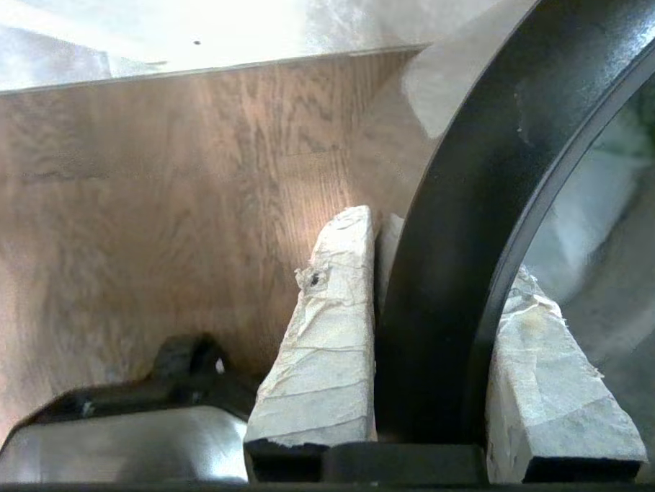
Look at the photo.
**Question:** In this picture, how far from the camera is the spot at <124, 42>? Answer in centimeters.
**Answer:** I'd say 69.3 centimeters.

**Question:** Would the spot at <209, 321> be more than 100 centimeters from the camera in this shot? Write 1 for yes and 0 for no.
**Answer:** 0

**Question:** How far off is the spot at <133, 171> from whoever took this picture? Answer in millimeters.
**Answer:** It's 736 millimeters away.

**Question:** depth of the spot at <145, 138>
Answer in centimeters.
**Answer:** 72.1 centimeters from the camera.

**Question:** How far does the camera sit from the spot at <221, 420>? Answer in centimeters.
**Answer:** 51.8 centimeters or so.

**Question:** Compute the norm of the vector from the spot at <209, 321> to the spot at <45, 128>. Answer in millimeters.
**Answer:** Around 378 millimeters, point to point.

